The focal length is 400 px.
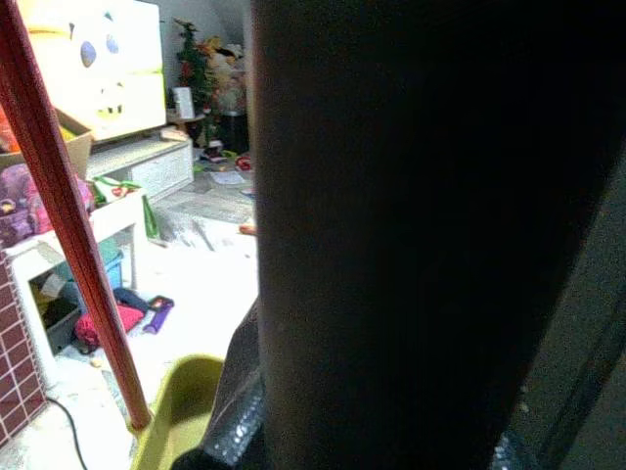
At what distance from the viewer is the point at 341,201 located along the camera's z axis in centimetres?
6.2

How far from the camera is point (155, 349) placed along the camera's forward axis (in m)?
1.173

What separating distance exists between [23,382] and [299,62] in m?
1.125

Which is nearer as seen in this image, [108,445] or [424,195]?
[424,195]

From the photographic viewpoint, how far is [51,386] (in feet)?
3.316

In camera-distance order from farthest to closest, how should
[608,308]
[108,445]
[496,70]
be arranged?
[108,445] → [608,308] → [496,70]

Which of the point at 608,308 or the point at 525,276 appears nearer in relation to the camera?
the point at 525,276

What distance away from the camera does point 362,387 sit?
7.1 cm

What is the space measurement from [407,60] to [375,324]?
1.62 inches

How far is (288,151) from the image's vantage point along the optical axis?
0.061 m

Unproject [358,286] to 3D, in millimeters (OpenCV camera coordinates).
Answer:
(8, 9, 66)

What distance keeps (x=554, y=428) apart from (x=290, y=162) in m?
0.552

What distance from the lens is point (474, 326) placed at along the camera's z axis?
6.2 cm

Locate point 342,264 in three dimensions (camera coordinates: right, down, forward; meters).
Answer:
(0.005, 0.005, 0.066)

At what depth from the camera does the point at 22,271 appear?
900mm

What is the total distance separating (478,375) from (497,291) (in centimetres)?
1.6

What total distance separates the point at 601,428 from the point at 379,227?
0.519 meters

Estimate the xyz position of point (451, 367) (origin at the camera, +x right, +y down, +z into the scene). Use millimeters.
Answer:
(23, 22, 65)

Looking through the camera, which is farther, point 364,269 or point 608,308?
point 608,308

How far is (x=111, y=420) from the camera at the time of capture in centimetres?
95.7

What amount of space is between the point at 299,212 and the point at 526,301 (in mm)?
37

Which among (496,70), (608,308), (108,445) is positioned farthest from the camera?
(108,445)

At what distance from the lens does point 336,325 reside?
70 mm
